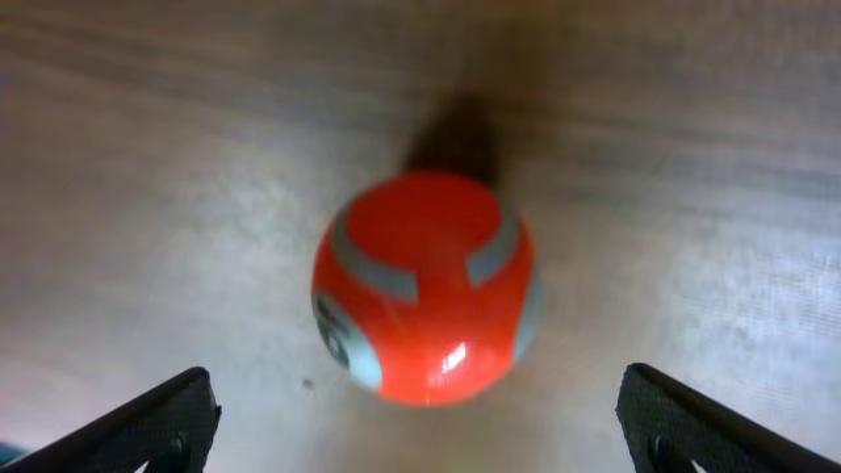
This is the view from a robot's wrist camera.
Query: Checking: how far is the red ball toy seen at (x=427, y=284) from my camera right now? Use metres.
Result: Approximately 0.088 m.
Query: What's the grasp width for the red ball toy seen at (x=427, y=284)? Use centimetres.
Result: Approximately 5.2 cm.
